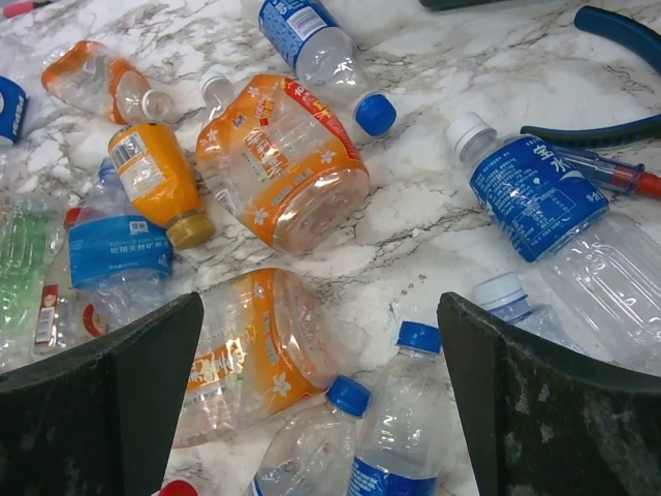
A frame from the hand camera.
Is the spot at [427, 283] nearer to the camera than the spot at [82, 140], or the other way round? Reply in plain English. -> Measured from the camera, the closer of the spot at [82, 140] and the spot at [427, 283] is the spot at [427, 283].
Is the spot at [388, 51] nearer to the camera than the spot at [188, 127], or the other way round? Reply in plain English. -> Measured from the camera, the closer of the spot at [188, 127] and the spot at [388, 51] is the spot at [388, 51].
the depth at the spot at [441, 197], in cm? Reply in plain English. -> The spot at [441, 197] has a depth from the camera of 33.4 cm.
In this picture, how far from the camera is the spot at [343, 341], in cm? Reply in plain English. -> The photo places the spot at [343, 341] at a depth of 33.4 cm.
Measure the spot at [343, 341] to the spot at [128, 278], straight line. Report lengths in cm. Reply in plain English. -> A string stretched from the spot at [343, 341] to the spot at [128, 278] would measure 19.6 cm.
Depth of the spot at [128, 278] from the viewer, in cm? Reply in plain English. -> From where the picture was taken, the spot at [128, 278] is about 35.4 cm away.
